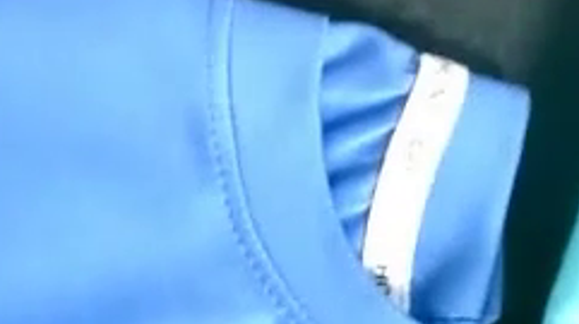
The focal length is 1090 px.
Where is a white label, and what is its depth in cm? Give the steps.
Position in the image: (409, 171)
Edges: (381, 287), (442, 58)
Span in pixels = sqrt((442 - 381)^2 + (287 - 58)^2) = 237 px
Actual span ≈ 5.1 cm
Depth = focal length * actual span / span in pixels = 1090 * 5.1 / 237 = 23.5 cm
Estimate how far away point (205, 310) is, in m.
0.24
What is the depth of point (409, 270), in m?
0.24
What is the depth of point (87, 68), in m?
0.23
